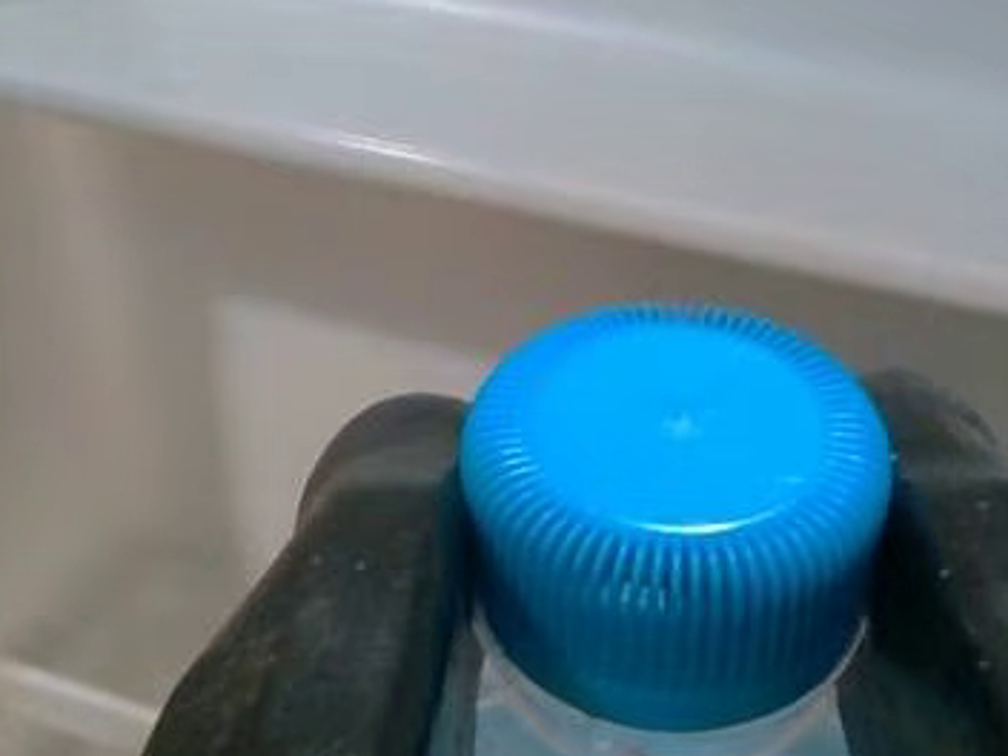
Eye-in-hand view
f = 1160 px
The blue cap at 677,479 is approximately 0.03 metres in width.
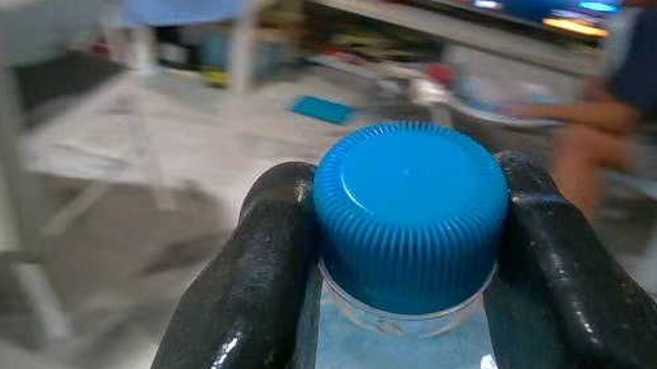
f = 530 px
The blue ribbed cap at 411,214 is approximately 0.03 metres in width.
